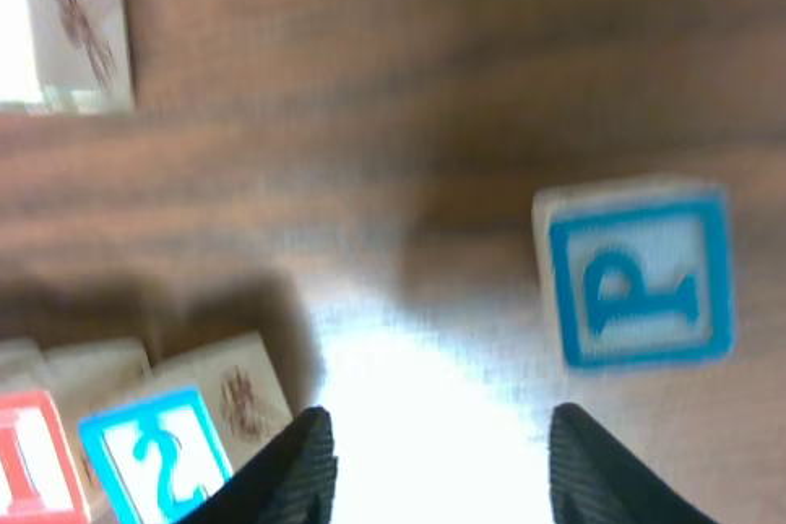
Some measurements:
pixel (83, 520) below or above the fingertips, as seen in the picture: below
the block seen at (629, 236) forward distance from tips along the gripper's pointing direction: 1.1cm
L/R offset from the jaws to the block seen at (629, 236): 3.3cm to the right
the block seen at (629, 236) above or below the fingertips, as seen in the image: above
